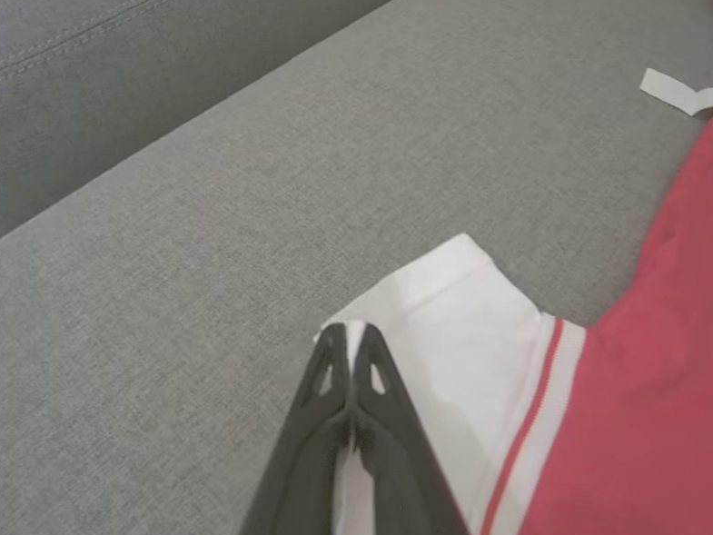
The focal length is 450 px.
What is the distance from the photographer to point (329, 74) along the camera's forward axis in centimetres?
25.8

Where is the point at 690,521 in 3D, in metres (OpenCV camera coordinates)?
(0.124, 0.094, 0.155)

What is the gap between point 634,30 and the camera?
0.976 feet

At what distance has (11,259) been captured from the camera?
189mm

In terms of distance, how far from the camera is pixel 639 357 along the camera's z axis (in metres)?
0.17

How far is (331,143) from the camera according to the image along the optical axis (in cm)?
22.6

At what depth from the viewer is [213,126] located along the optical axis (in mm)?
236

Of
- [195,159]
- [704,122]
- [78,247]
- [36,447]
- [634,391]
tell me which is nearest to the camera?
[36,447]

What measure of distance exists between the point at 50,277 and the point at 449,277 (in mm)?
166

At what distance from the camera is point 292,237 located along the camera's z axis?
195mm

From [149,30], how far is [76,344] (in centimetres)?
25.5

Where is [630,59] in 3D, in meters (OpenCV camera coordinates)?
(0.170, -0.129, 0.280)

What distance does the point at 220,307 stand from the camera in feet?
0.58

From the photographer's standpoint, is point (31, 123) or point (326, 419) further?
point (31, 123)

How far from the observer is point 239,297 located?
17.9cm

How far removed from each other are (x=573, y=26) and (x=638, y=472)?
269 millimetres

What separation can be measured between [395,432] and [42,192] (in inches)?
13.88

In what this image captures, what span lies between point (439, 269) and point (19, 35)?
0.997 ft

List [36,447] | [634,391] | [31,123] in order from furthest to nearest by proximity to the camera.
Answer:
[31,123] → [634,391] → [36,447]

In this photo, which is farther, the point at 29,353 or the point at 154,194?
the point at 154,194

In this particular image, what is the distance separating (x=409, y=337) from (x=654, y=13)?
0.31 m

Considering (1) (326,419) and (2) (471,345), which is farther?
(2) (471,345)

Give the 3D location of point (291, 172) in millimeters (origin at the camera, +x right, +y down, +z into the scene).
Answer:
(-31, -45, 214)
